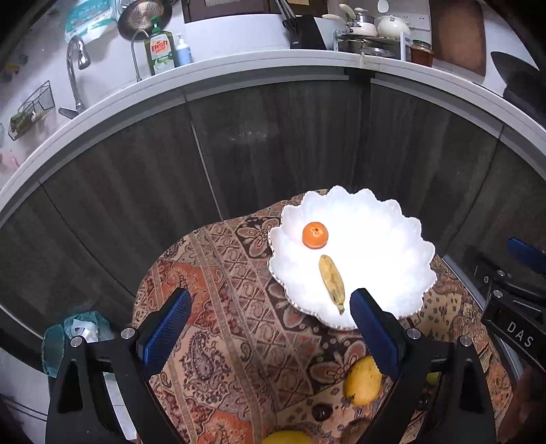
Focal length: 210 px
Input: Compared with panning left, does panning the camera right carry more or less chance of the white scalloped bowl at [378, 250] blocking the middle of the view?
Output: More
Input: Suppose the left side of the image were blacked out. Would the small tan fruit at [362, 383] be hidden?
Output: No
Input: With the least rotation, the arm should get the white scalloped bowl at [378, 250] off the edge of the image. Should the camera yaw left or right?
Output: Left
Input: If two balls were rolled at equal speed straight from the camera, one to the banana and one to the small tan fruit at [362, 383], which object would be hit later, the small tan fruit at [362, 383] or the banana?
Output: The banana
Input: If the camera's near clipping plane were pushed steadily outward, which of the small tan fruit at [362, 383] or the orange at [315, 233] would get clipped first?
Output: The small tan fruit
